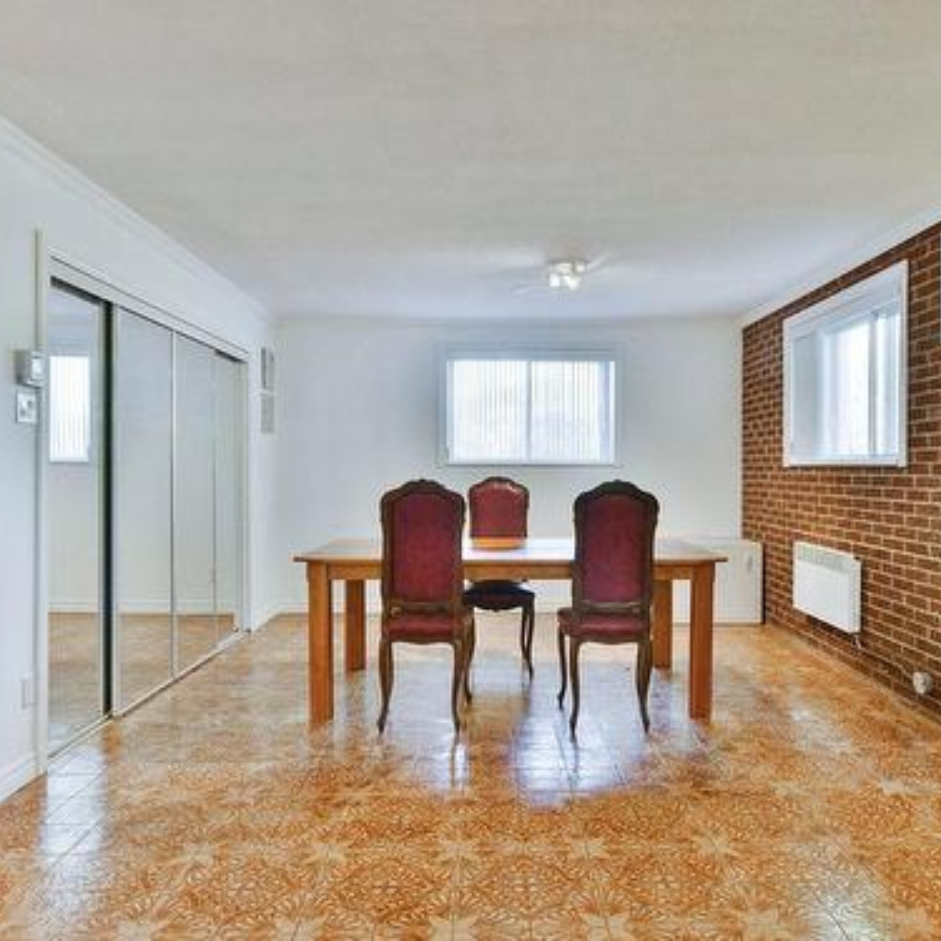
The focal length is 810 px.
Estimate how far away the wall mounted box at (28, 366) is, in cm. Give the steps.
Endpoints: (30, 349), (30, 388)
True size ≈ 13.5 cm
Size in pixels = 388 - 349 = 39 px
Distance = focal length × true size / size in pixels = 810 × 13.5 / 39 = 280.4 cm
